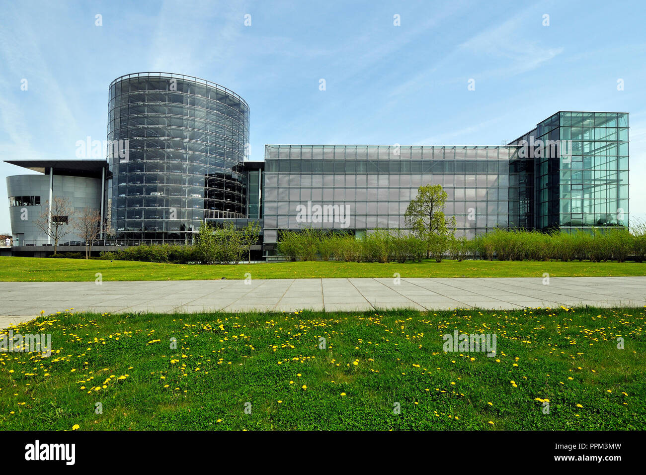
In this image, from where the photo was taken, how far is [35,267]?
21328mm

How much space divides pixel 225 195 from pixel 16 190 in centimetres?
4007

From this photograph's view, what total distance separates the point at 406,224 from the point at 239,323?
30.2 m

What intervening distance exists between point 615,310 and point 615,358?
4.13 metres

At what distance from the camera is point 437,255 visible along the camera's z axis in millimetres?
28719

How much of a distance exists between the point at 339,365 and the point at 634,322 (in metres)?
6.14

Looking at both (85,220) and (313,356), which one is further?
(85,220)

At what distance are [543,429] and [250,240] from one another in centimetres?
2879

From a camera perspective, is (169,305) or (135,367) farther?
(169,305)

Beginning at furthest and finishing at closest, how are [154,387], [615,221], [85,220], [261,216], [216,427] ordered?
[261,216] → [85,220] → [615,221] → [154,387] → [216,427]

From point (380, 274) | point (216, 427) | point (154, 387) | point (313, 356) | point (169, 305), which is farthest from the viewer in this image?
point (380, 274)

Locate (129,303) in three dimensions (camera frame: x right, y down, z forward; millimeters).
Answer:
(-5208, 1765, 8391)

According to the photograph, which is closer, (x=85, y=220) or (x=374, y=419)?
(x=374, y=419)

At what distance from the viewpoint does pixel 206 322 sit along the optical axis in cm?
608

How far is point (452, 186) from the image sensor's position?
140 ft

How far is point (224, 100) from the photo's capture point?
194 ft

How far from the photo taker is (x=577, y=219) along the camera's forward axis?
38969mm

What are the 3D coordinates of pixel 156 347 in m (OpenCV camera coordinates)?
(-2.47, 1.63, 4.62)

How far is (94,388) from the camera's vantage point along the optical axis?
3.32 metres

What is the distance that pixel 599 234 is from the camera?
28438 mm

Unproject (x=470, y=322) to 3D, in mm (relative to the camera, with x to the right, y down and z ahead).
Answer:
(2842, 1639, 6016)

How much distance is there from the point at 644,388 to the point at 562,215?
147 feet

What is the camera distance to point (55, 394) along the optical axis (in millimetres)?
3250
